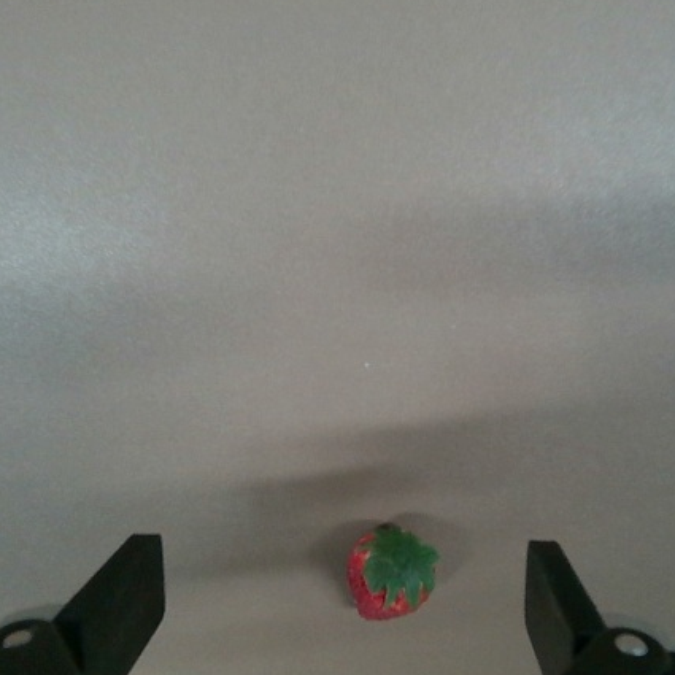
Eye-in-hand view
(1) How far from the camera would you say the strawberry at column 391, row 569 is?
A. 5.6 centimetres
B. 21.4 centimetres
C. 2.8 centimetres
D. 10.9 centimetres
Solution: B. 21.4 centimetres
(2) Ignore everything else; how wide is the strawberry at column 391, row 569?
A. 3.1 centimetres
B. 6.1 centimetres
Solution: A. 3.1 centimetres
